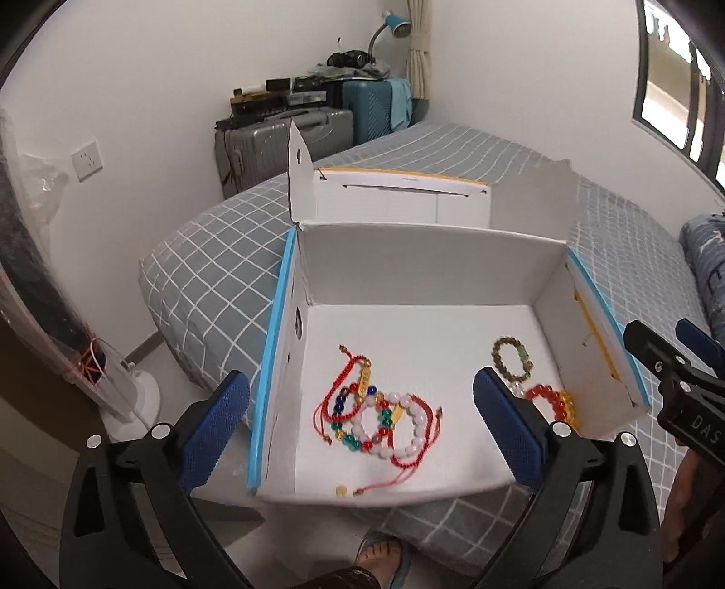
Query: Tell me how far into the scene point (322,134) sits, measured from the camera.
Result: About 0.803 m.
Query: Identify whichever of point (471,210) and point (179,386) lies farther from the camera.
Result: Farther: point (179,386)
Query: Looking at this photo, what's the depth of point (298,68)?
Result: Maybe 0.794 m.
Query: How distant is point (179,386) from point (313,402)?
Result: roughly 0.827 m
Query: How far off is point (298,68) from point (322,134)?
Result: roughly 0.377 m
